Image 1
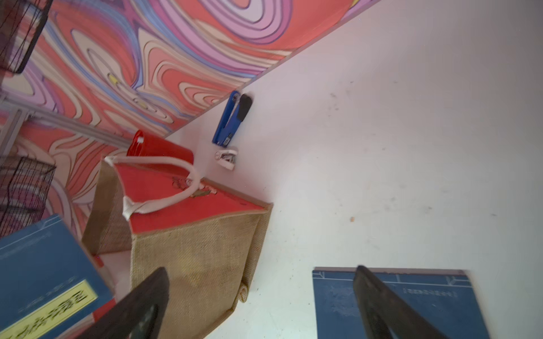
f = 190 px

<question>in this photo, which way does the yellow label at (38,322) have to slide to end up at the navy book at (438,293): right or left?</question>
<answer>right</answer>
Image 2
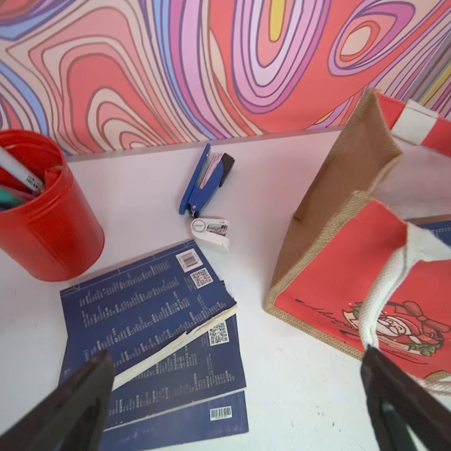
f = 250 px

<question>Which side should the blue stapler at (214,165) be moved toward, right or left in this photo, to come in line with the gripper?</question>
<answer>right</answer>
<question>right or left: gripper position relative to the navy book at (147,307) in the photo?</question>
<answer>right</answer>
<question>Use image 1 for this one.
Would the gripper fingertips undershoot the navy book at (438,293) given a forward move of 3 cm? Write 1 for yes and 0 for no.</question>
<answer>1</answer>
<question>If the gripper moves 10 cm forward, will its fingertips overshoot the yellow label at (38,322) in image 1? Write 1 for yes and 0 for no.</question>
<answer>1</answer>
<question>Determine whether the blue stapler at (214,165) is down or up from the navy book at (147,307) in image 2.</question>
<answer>up</answer>
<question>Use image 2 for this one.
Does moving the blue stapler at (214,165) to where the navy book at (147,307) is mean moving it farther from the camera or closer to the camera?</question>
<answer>closer</answer>
